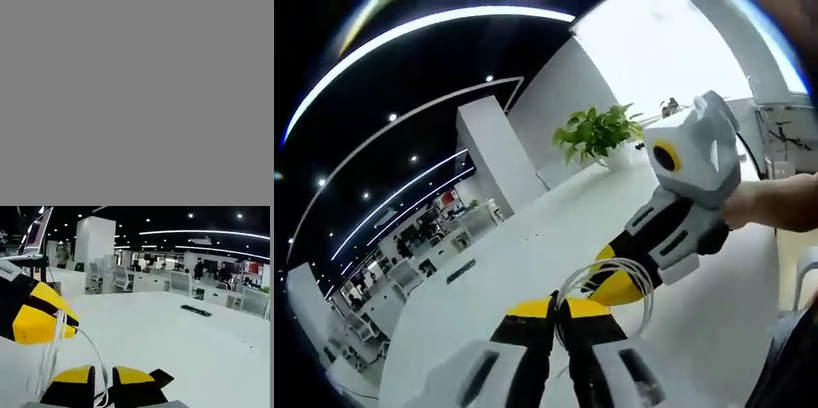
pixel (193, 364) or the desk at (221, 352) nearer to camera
The nearer one is pixel (193, 364).
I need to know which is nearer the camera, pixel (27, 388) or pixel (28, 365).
Pixel (27, 388), by the look of it.
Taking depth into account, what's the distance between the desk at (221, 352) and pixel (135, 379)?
Roughly 12.9 inches.
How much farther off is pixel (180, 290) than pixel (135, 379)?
I'd say 93.6 inches.
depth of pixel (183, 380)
It's roughly 9.0 inches from the lens.
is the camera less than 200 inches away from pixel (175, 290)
Yes
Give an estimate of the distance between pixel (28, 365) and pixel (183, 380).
About 9.9 inches.
